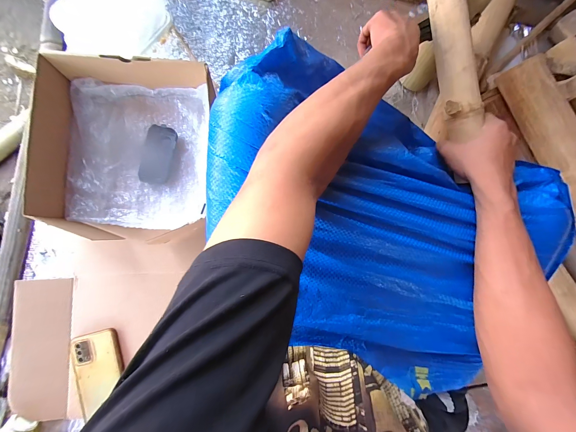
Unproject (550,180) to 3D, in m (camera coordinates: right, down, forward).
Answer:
(0.392, -0.053, 0.371)

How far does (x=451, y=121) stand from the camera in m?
0.388

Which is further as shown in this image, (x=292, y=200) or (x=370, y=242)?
(x=370, y=242)

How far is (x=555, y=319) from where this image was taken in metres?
0.258

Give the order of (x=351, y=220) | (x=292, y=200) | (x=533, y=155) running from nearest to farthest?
(x=292, y=200) < (x=351, y=220) < (x=533, y=155)

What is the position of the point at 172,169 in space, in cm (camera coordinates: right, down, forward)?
(-22.0, -8.8, 47.5)

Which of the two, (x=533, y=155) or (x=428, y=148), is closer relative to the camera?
(x=428, y=148)

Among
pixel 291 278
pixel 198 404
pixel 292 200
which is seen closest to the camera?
pixel 198 404

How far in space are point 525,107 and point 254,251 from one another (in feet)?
1.948

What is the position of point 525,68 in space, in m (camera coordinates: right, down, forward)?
(0.425, -0.264, 0.444)

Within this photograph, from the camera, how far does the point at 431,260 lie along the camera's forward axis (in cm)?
32.5

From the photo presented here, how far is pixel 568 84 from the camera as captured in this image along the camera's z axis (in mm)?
472

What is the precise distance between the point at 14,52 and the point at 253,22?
133.0cm

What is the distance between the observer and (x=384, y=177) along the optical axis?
1.063 feet

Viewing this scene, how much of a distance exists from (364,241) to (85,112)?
530 mm

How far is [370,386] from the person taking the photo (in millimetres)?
274

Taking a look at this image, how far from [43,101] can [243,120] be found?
1.243 ft

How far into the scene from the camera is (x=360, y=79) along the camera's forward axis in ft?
0.857

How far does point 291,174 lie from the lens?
0.197 meters

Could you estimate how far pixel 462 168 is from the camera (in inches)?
13.97

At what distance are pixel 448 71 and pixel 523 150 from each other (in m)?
0.277

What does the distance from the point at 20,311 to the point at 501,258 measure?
72.1cm

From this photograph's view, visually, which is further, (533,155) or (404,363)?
(533,155)
